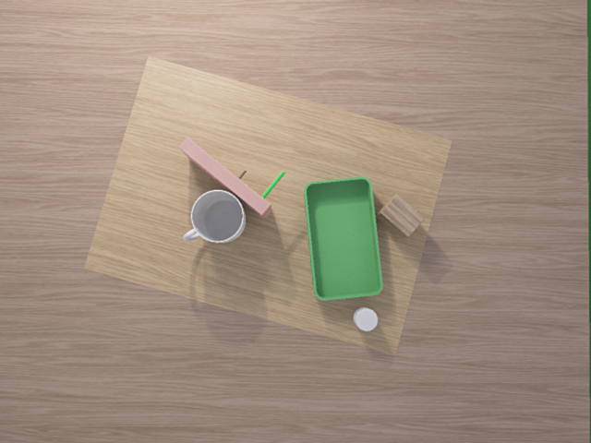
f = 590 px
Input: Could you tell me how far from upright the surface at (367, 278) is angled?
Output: 90°.
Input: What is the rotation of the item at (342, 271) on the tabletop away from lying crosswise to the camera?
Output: 84°.
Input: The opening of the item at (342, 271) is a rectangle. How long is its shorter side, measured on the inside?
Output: 12.0 centimetres.
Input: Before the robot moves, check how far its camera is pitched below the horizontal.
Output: 86°.
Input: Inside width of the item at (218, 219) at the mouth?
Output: 8.8 centimetres.
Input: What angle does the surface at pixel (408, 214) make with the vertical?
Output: 90°.
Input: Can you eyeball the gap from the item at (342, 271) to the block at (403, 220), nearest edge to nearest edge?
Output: 0.7 centimetres.
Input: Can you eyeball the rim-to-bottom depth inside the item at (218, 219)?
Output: 11.7 centimetres.
